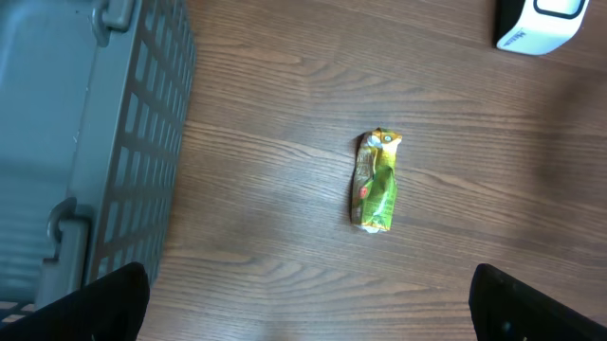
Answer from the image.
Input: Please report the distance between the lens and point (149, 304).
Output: 15.5 inches
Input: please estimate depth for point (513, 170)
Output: 18.2 inches
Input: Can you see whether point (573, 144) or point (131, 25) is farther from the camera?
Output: point (573, 144)
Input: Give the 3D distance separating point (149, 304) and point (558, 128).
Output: 25.5 inches
